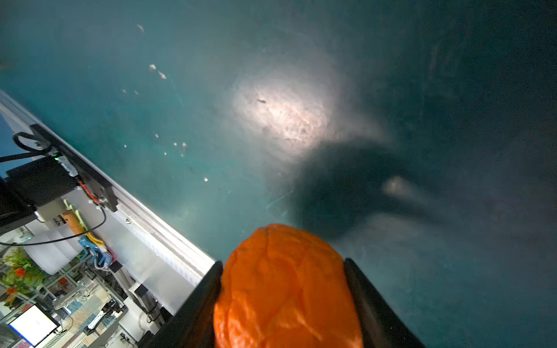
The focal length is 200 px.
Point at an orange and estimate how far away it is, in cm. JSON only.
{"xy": [285, 303], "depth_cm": 6.7}
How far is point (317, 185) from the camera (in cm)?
11.3
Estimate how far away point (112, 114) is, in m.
0.191
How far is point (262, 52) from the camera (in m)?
0.093
